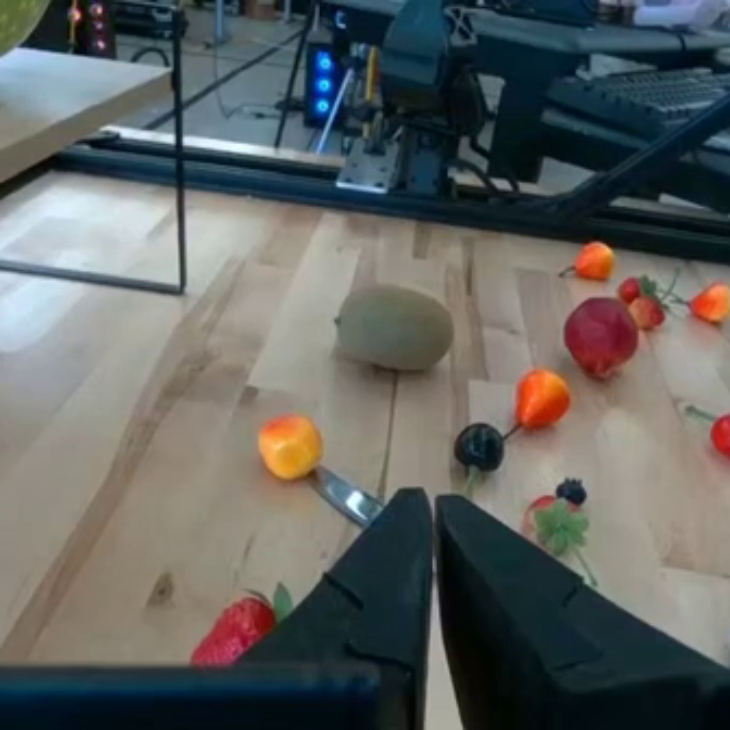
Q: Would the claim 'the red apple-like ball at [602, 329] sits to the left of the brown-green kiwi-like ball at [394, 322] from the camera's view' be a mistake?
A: yes
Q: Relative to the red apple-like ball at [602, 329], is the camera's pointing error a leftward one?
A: yes
